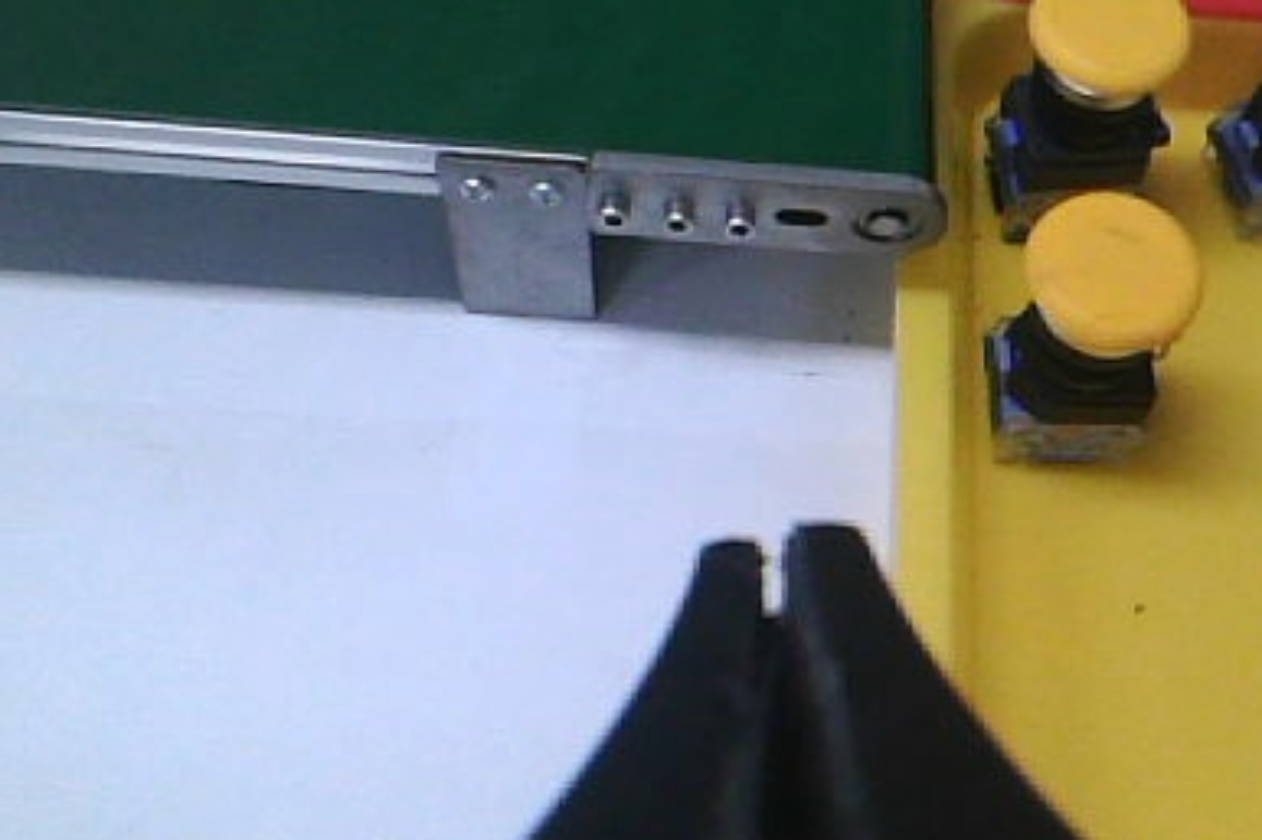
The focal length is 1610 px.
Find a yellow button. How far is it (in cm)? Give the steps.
Position in the image: (1113, 259)
Opposite edges: (1030, 292), (1196, 254)
Size in the image = √((1196 - 1030)² + (292 - 254)²) = 170 px
Physical size ≈ 3.6 cm
Distance from the camera = focal length · physical size / size in the image = 1610 · 3.6 / 170 = 34.1 cm
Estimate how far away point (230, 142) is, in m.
0.35
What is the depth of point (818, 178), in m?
0.35
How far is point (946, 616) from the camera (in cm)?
34.9
